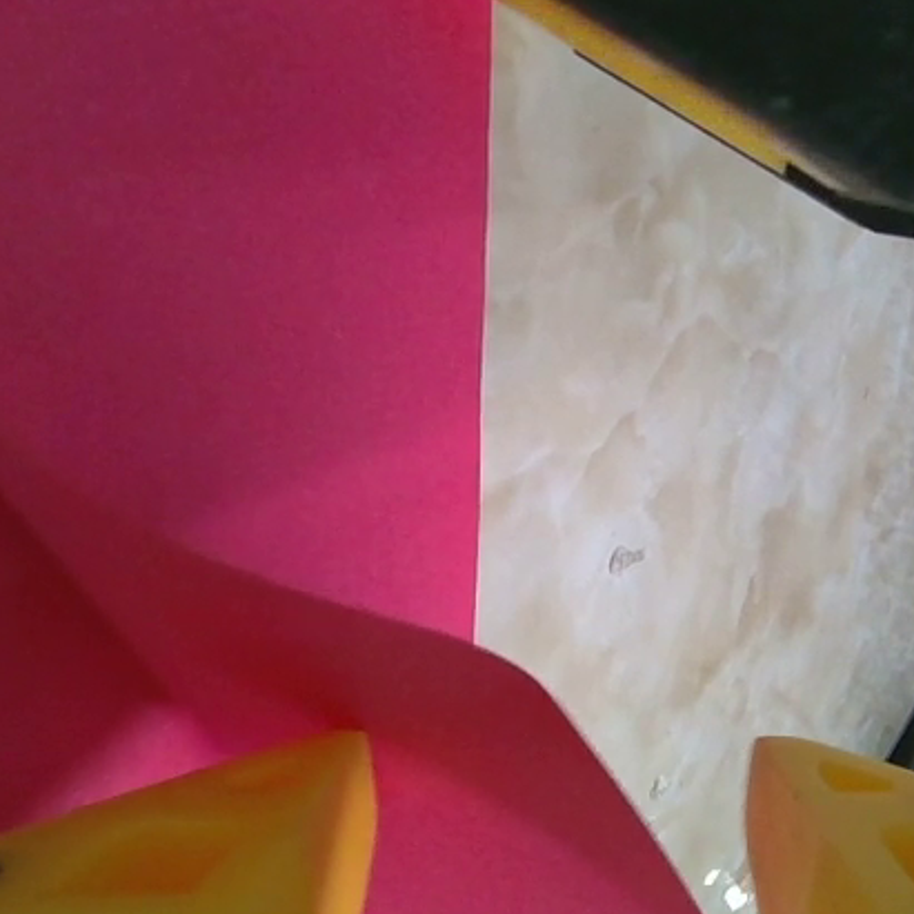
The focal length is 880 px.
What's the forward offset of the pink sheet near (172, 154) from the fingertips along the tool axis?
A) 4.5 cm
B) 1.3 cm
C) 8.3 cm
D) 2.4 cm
D
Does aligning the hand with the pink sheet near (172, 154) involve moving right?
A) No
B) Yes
A
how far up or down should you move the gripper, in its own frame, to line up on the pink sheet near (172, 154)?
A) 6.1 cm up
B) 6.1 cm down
A
